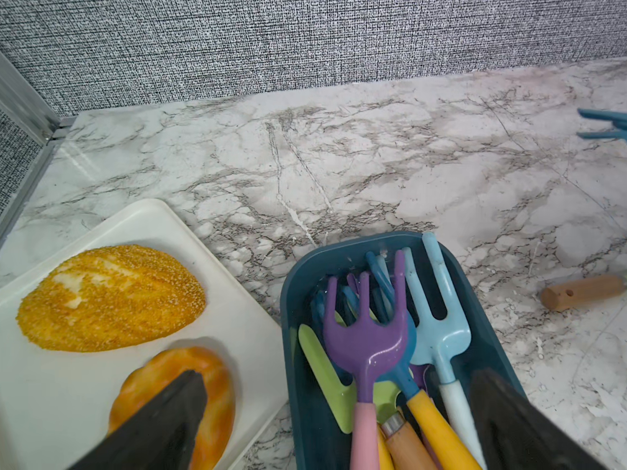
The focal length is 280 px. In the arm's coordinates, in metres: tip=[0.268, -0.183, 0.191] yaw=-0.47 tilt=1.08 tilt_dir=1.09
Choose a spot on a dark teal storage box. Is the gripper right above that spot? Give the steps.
Dark teal storage box: at (321, 443)
Going straight down, the gripper lands at: (329, 412)
Offset right in the picture: about -0.007 m
Offset up in the picture: about -0.018 m
Picture right, in the arm's axes = (cos(yaw), sin(yaw)) = (cos(-0.47), sin(-0.47)) = (0.892, -0.453)
Picture up, in the arm's axes = (-sin(yaw), cos(yaw)) = (0.453, 0.892)
Move = offset right * picture right + offset up * picture up = -0.007 * (0.892, -0.453) + (-0.018) * (0.453, 0.892) = (-0.014, -0.013) m
New position = tip + move = (0.268, -0.183) + (-0.014, -0.013) = (0.254, -0.196) m
Length of the move = sqrt((-0.014)^2 + (-0.013)^2) = 0.019 m
Lined up (within 0.02 m)? 0.019 < 0.02, so yes
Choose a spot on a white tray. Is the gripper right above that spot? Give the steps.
White tray: at (47, 394)
Going straight down, the gripper lands at: (329, 412)
Offset right in the picture: about -0.258 m
Offset up in the picture: about 0.017 m
Picture right, in the arm's axes = (cos(yaw), sin(yaw)) = (cos(-0.47), sin(-0.47)) = (0.892, -0.453)
Picture up, in the arm's axes = (-sin(yaw), cos(yaw)) = (0.453, 0.892)
Move = offset right * picture right + offset up * picture up = -0.258 * (0.892, -0.453) + 0.017 * (0.453, 0.892) = (-0.222, 0.132) m
New position = tip + move = (0.268, -0.183) + (-0.222, 0.132) = (0.046, -0.051) m
Length of the move = sqrt((-0.222)^2 + 0.132^2) = 0.258 m
Lined up (within 0.02 m)? 0.258 >= 0.02, so no
